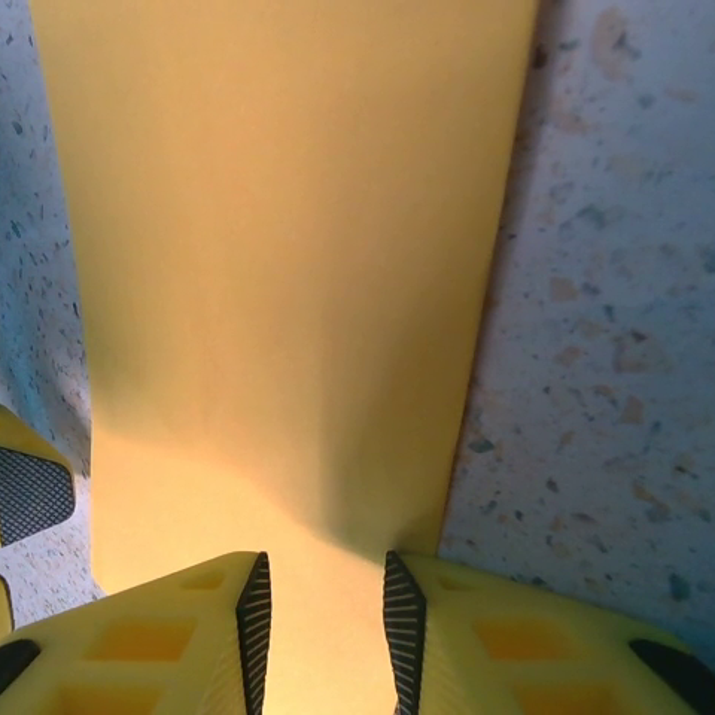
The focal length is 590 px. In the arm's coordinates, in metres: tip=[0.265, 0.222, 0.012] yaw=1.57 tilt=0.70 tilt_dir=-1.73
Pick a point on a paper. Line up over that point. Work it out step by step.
Paper: pixel (291, 253)
Spot straight below the gripper: (354, 560)
Error right in the picture: about -0.011 m
Error up in the picture: about 0.050 m
Picture right, in the arm's axes = (cos(yaw), sin(yaw)) = (cos(1.57), sin(1.57)) = (0.001, 1.000)
Picture up, in the arm's axes = (-sin(yaw), cos(yaw)) = (-1.000, 0.001)
Move = error right * picture right + error up * picture up = -0.011 * (0.001, 1.000) + 0.050 * (-1.000, 0.001) = (-0.050, -0.011) m
Target = tip + move = (0.265, 0.222) + (-0.050, -0.011) = (0.215, 0.211) m
Distance to move = sqrt((-0.050)^2 + (-0.011)^2) = 0.051 m
Lined up before moving (within 0.02 m)? 0.051 >= 0.02, so no
